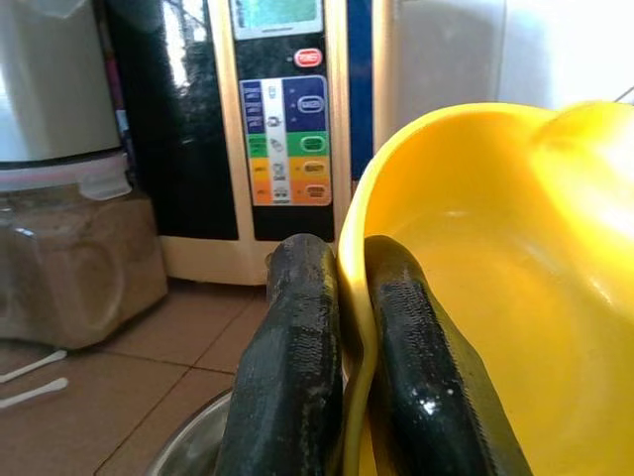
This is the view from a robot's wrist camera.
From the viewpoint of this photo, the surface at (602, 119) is 0.130 meters away.
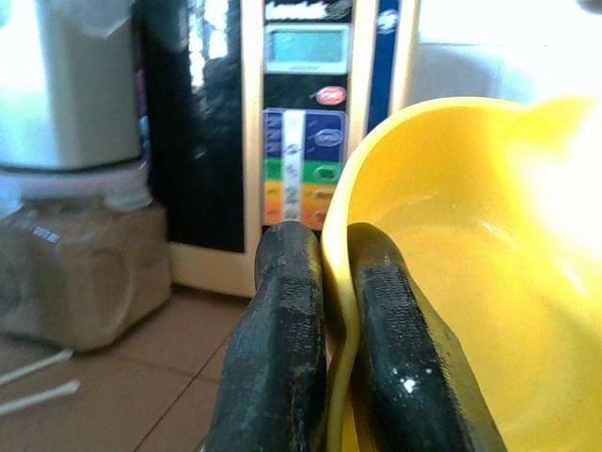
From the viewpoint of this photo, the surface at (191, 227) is 0.361 meters away.
